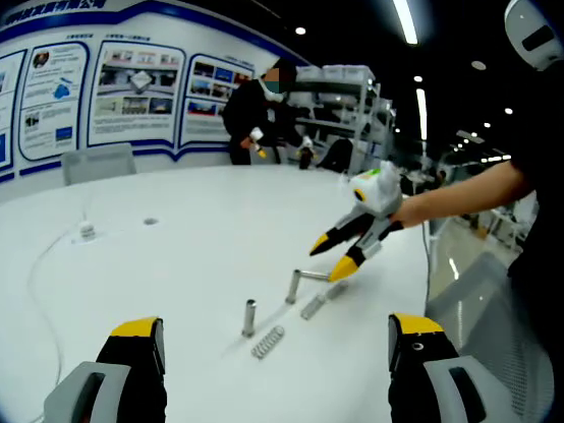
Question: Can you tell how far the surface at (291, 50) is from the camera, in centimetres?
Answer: The surface at (291, 50) lies at roughly 279.8 centimetres from the camera.

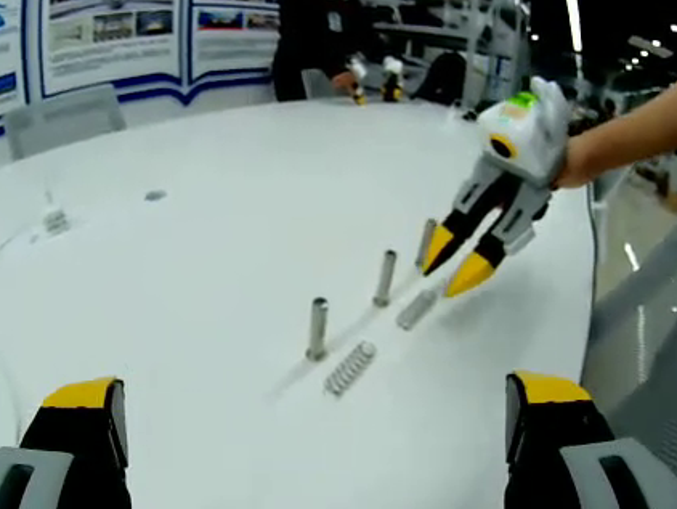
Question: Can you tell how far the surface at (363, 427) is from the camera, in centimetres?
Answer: The surface at (363, 427) lies at roughly 22.0 centimetres from the camera.

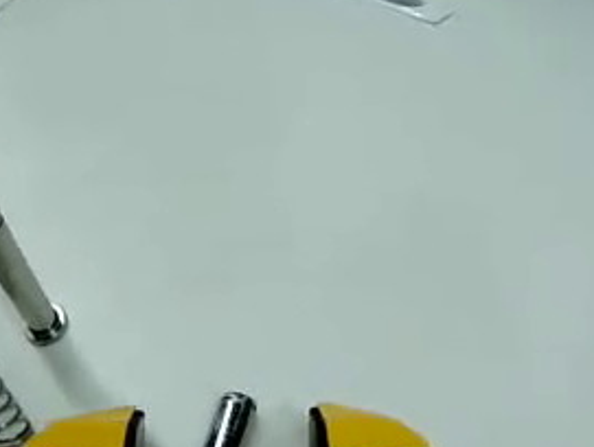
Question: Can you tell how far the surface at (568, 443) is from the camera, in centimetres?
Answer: The surface at (568, 443) lies at roughly 12.7 centimetres from the camera.

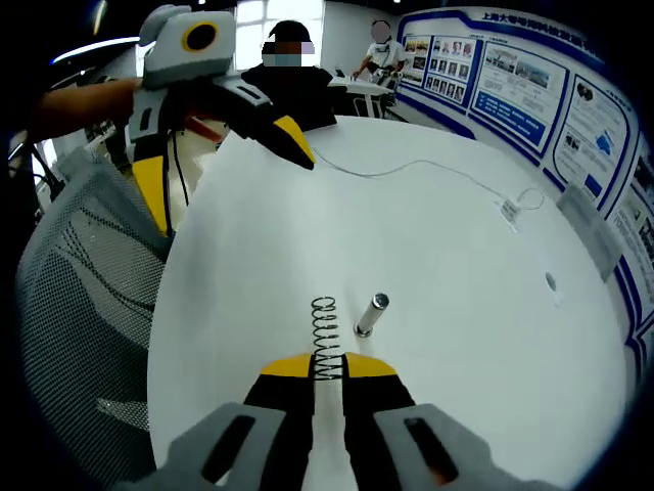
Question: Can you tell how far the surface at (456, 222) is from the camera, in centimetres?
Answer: The surface at (456, 222) lies at roughly 29.7 centimetres from the camera.

